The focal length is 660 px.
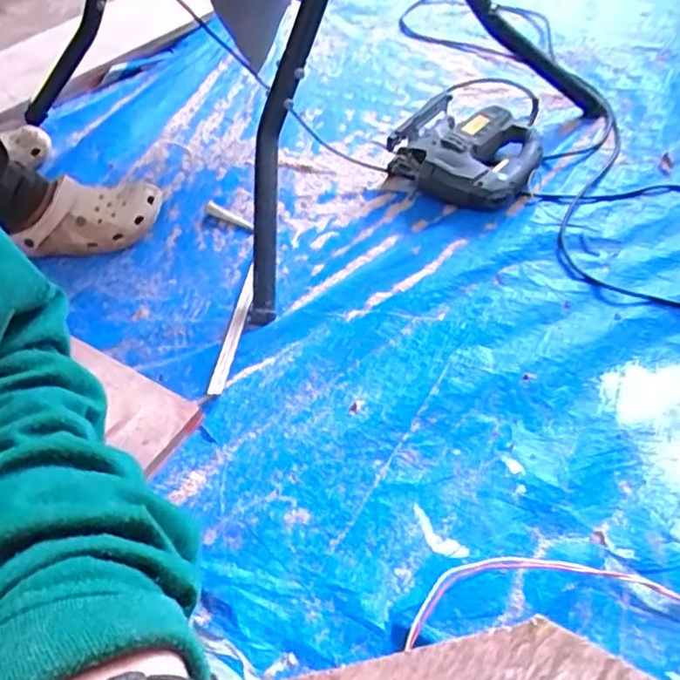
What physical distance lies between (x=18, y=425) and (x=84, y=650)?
0.118 m

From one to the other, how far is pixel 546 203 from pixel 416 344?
1.209 feet

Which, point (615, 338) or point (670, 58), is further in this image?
point (670, 58)

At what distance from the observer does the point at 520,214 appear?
1.021 m

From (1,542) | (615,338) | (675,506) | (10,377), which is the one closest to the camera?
(1,542)

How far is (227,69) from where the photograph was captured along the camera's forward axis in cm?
139.6

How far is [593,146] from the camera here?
1.187 meters

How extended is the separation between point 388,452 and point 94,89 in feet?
3.541

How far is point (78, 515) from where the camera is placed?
0.665ft

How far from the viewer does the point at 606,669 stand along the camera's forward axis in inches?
9.28

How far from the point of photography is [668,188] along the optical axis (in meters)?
1.042

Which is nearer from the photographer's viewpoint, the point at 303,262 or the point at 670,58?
the point at 303,262

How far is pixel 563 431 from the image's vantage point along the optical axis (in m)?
0.752

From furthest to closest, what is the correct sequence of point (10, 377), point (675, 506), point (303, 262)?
point (303, 262)
point (675, 506)
point (10, 377)

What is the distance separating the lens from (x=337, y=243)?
1000mm

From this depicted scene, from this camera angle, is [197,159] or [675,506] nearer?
[675,506]

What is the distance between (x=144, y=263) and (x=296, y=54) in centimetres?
38.2

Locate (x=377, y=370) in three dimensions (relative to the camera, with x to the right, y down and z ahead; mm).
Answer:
(48, 38, 833)

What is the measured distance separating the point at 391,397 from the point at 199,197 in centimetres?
52.3

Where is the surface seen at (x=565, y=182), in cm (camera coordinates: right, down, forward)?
(37.2, -26.0, 108.5)

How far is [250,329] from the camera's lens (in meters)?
0.879

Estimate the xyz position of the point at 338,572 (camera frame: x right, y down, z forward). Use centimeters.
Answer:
(-0.1, 23.4, 66.2)

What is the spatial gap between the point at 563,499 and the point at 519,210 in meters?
0.495
